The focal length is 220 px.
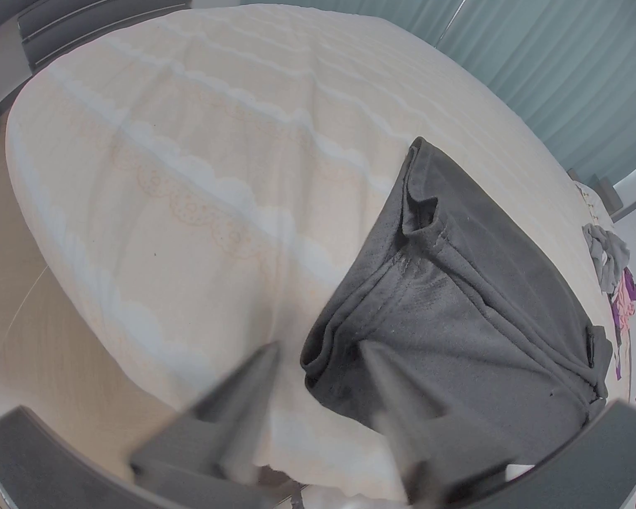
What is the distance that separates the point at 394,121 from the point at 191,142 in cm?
18.2

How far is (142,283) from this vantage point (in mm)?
80

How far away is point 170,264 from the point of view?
86 millimetres

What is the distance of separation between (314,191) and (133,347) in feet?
0.40

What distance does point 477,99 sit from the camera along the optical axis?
424 mm

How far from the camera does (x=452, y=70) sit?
1.710ft

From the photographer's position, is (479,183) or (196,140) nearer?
(196,140)

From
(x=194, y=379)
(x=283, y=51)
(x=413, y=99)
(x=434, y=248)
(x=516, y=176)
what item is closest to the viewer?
(x=194, y=379)

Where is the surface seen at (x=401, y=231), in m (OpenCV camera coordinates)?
(0.058, -0.015, 0.145)

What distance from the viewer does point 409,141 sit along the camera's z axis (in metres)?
0.18

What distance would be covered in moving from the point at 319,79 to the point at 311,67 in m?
0.03

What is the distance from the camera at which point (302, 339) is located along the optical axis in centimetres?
9.3

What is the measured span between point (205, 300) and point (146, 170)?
8.1 centimetres

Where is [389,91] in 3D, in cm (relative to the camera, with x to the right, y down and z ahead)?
(8.8, -19.9, 21.5)

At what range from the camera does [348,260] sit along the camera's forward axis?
11.2 cm

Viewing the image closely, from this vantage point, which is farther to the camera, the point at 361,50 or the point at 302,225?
the point at 361,50

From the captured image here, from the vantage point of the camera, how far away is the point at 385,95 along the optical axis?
0.671 feet

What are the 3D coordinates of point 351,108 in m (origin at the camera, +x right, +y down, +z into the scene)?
(0.030, -0.131, 0.168)

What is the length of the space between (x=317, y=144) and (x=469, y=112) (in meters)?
0.40

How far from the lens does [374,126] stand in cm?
16.8

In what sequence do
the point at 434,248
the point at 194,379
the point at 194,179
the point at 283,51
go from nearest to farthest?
the point at 194,379, the point at 194,179, the point at 434,248, the point at 283,51

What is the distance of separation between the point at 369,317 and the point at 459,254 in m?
0.09

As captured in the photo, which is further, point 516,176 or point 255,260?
point 516,176
